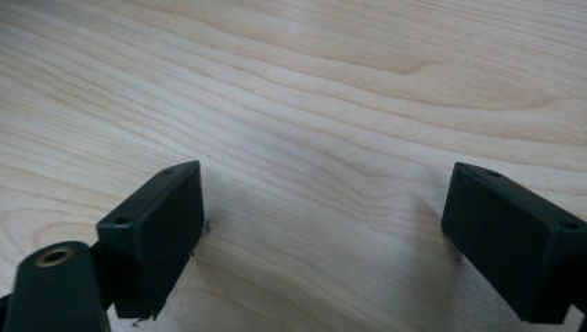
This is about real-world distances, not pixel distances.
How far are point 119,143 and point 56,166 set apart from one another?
24mm

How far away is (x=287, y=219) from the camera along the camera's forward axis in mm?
104

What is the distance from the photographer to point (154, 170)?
0.11 metres

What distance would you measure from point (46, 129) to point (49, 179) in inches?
0.94

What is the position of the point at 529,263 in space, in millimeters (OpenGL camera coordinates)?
(49, -20, -62)

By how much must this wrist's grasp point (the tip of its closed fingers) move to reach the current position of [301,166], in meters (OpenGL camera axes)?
(-0.006, 0.006, 0.000)

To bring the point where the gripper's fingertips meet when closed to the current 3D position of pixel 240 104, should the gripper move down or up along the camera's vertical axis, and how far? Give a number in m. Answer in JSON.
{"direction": "up", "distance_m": 0.032}

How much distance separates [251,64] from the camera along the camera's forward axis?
0.447 feet

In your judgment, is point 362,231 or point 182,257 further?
point 362,231

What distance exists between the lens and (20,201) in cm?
10.8

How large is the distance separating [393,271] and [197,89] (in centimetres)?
10.5

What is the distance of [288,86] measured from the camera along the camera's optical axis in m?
0.13

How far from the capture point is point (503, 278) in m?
0.07

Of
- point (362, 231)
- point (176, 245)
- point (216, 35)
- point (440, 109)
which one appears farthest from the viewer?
point (216, 35)

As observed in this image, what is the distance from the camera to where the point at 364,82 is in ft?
0.43

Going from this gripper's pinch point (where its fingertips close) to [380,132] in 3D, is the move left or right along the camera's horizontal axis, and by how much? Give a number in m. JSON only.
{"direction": "right", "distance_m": 0.025}

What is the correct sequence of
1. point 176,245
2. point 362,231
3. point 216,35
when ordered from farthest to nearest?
point 216,35 → point 362,231 → point 176,245

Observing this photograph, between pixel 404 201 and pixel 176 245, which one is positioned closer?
pixel 176 245

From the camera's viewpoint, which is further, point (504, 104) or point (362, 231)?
point (504, 104)

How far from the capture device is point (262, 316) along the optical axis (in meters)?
0.09

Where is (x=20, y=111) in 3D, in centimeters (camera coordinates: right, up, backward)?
(-11.5, 2.3, -12.6)

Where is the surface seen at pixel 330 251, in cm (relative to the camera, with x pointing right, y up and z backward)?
(1.2, -2.8, -9.9)

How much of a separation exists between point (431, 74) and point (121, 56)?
0.14 metres

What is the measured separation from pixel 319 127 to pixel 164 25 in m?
0.10

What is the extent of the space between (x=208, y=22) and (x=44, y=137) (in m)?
0.09

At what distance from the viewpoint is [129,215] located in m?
0.06

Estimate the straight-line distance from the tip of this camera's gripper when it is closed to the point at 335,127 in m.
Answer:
0.02
